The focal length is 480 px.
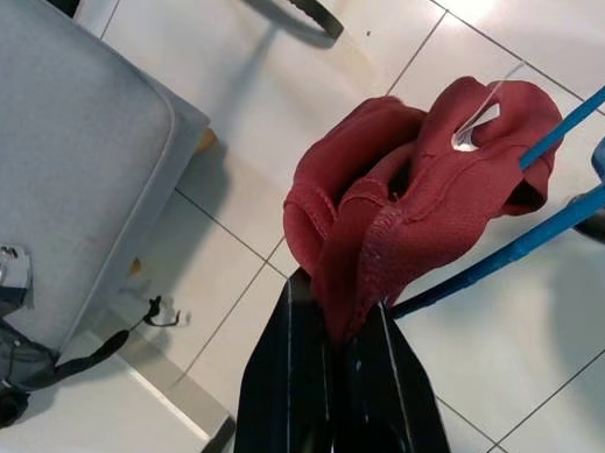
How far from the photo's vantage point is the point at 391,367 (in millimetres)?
73

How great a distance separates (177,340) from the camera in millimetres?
1108

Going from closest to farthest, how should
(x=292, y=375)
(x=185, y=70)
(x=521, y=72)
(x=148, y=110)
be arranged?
(x=292, y=375), (x=148, y=110), (x=521, y=72), (x=185, y=70)

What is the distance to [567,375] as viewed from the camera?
0.883 metres

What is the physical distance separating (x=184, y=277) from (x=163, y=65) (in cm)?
46.3

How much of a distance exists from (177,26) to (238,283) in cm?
55.1

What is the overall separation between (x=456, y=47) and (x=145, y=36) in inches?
24.39

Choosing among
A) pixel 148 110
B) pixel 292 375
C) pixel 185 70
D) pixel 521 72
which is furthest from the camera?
pixel 185 70

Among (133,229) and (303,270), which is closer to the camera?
(303,270)

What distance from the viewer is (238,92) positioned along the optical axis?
0.934 m

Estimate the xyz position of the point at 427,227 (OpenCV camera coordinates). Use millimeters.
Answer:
(21, 0, 83)

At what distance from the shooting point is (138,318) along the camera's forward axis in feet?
3.644

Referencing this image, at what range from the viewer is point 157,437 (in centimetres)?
95.1

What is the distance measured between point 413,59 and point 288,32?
0.238m

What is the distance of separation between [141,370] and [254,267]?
1.129 ft

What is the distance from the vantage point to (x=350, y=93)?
876 millimetres

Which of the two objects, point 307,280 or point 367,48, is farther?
point 367,48

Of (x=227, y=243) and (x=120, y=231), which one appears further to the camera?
(x=227, y=243)

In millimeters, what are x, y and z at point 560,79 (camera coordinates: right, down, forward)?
(421, -241, 776)

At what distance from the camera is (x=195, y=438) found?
1.004 m

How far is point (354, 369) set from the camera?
0.242 feet

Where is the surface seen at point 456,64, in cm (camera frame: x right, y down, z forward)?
(26.4, -28.0, 81.6)

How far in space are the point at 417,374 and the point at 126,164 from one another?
62.7cm
